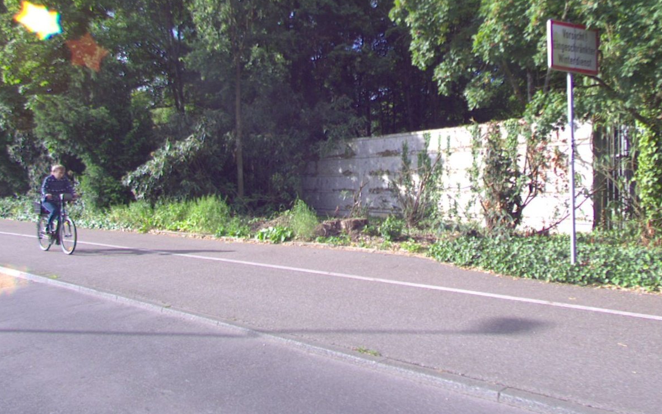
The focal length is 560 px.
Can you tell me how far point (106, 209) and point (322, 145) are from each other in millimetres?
7512

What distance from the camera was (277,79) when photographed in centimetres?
2247

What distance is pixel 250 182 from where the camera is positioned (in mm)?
19775

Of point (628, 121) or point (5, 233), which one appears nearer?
point (5, 233)

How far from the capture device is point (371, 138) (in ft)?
58.2

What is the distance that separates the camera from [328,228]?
32.7 feet

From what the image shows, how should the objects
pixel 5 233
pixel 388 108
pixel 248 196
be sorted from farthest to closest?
pixel 388 108 > pixel 248 196 > pixel 5 233

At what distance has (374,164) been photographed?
57.9ft

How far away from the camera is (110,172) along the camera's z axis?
1715 centimetres

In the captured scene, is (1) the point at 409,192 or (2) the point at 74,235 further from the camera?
(1) the point at 409,192

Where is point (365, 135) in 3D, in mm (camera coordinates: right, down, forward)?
(1120, -2272, 17977)

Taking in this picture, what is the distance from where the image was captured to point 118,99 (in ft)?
57.6

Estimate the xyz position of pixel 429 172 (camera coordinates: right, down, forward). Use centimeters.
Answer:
(280, -95, 1569)

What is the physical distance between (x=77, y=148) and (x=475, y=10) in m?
17.9

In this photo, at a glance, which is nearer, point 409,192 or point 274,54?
point 409,192

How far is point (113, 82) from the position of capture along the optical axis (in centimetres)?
1767

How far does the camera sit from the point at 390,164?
640 inches

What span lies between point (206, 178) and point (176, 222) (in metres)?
2.10

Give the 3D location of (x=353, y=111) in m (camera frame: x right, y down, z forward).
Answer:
(0.78, -3.20, 18.95)

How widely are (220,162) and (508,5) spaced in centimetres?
1596

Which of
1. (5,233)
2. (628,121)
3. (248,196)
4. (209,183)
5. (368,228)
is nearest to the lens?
(368,228)

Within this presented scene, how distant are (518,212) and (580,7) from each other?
344 centimetres

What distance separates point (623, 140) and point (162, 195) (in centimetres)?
1126
